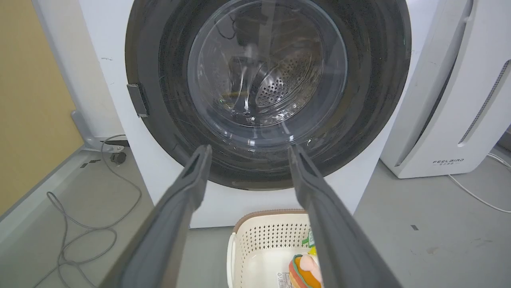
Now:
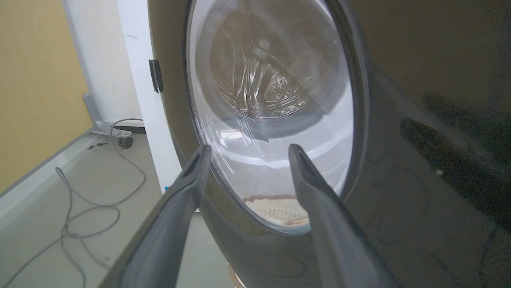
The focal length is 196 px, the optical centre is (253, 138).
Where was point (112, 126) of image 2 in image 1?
[104, 142]
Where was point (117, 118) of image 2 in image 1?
[108, 133]
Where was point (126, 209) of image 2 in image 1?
[123, 229]
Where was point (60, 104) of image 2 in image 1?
[47, 125]
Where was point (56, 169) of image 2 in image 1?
[47, 193]
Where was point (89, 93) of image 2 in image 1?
[77, 109]
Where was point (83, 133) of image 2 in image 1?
[74, 152]
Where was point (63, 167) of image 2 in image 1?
[56, 189]
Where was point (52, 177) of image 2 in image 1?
[43, 202]
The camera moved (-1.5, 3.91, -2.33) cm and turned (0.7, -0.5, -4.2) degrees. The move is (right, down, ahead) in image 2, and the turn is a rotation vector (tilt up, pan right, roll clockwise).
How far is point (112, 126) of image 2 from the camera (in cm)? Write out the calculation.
Match in image 1: (104, 142)
Lens distortion: small
Corrected for the turn = (104, 142) rotated by (-0.7, 0.5, 4.2) degrees = (107, 134)
Disparity in y = 134 − 126 = 8 px, too small to triangulate
Depth ≈ 102.2 cm
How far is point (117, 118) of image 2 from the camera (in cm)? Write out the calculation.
Match in image 1: (108, 133)
Lens distortion: small
Corrected for the turn = (108, 133) rotated by (-0.7, 0.5, 4.2) degrees = (111, 125)
Disparity in y = 125 − 118 = 7 px, too small to triangulate
Depth ≈ 103.5 cm
